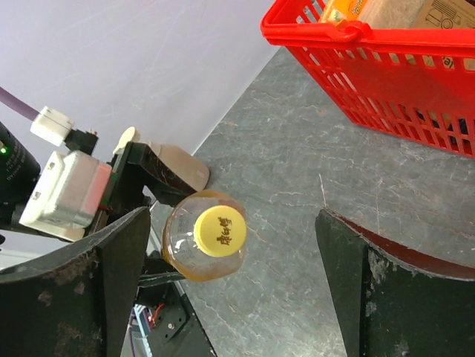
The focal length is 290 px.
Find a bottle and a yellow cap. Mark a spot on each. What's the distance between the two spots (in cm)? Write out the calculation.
Bottle: pixel (203, 239), depth ≈ 16.7 cm
Yellow cap: pixel (220, 230), depth ≈ 16.9 cm
Gap in the image plane ≈ 1.0 cm
Depth gap = 16.9 − 16.7 = 0.2 cm
Distance = √(gap in the image plane² + depth gap²) = √(1.0² + 0.2²) = 1.0 cm
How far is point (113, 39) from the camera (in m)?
0.621
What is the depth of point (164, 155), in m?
0.586
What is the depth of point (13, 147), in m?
0.212
